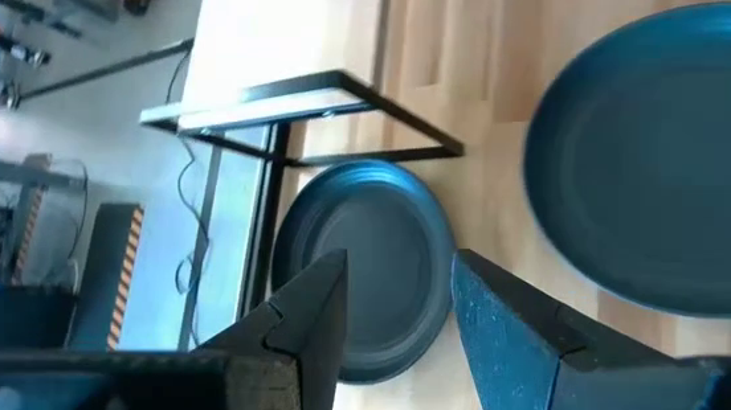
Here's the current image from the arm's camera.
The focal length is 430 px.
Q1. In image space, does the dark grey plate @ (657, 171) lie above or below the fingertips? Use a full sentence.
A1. In the camera image, the dark grey plate @ (657, 171) is above the fingertips.

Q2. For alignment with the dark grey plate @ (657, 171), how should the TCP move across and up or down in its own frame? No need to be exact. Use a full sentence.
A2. To center the dark grey plate @ (657, 171) on the tool axis, the gripper moves 18 centimeters to the right and 3 centimeters down.

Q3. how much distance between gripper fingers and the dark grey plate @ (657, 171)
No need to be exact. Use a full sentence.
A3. The straight-line distance between the gripper tips and the dark grey plate @ (657, 171) is 26 centimeters.

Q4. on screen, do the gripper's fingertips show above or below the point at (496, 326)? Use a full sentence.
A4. In the picture, the gripper's fingertips are above the point at (496, 326).

